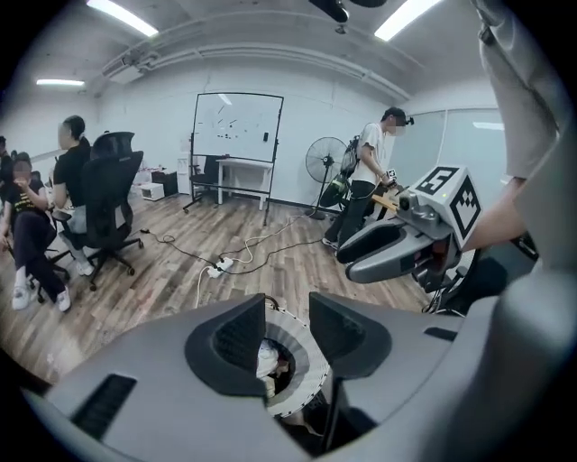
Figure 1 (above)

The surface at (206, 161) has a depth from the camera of 2.27 m.
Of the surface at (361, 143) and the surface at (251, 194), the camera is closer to the surface at (361, 143).
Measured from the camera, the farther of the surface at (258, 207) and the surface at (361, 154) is the surface at (258, 207).
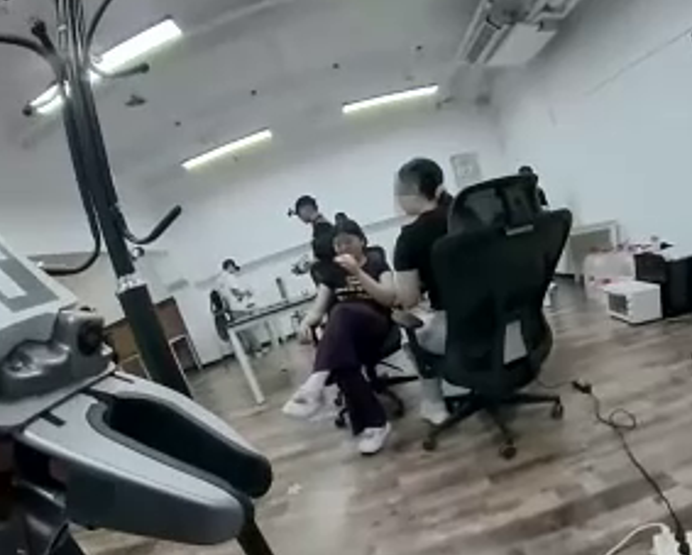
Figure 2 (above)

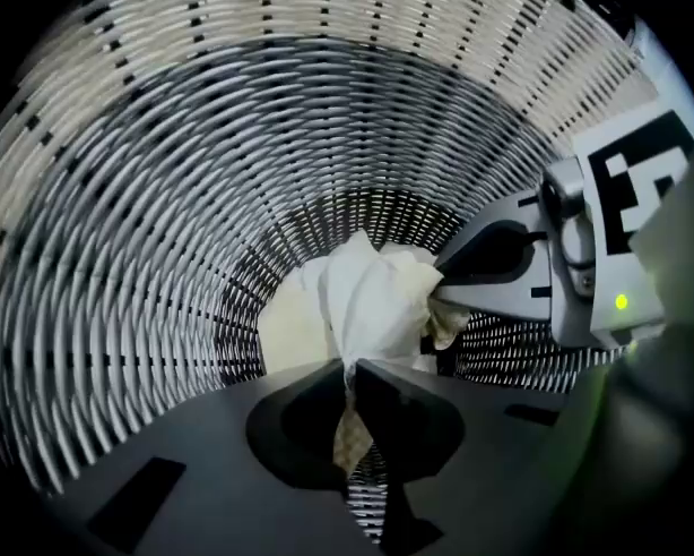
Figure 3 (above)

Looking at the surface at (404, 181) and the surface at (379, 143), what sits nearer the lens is the surface at (379, 143).
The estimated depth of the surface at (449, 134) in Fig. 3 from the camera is 0.12 m.
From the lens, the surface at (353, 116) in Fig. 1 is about 2.04 m away.
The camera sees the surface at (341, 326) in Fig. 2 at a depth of 1.84 m.
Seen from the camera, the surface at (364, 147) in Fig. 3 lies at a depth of 0.14 m.
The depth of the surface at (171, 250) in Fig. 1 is 1.08 m.
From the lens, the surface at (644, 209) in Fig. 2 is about 2.85 m away.
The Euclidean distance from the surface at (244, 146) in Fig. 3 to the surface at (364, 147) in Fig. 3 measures 0.11 m.
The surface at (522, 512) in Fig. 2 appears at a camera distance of 0.93 m.
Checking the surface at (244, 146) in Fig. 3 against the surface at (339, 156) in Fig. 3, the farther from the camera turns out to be the surface at (339, 156) in Fig. 3.
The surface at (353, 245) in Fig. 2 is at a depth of 2.34 m.
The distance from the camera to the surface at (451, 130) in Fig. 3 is 0.12 m.
